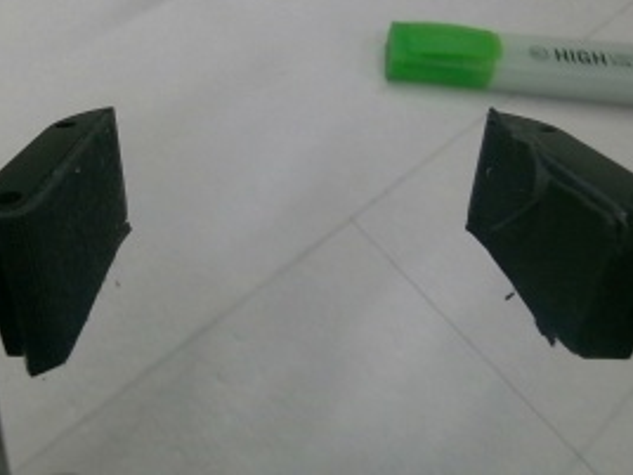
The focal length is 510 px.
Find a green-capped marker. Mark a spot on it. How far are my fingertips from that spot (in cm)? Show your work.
Where the fingertips would meet: at (287, 169), depth ~ 10.8 cm
Green-capped marker: at (449, 55), depth ~ 19.3 cm
Ahead = object depth - fingertip depth = 19.3 - 10.8 = 8.5 cm
Right of the fingertips ~ 6.5 cm
Down from the fingertips ~ -4.7 cm
Distance = sqrt(ahead**2 + right**2 + down**2) = sqrt(8.5**2 + 6.5**2 + (-4.7)**2) = 11.7 cm
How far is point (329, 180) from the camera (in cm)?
18.3
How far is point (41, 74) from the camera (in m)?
0.203
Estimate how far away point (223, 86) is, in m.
0.202
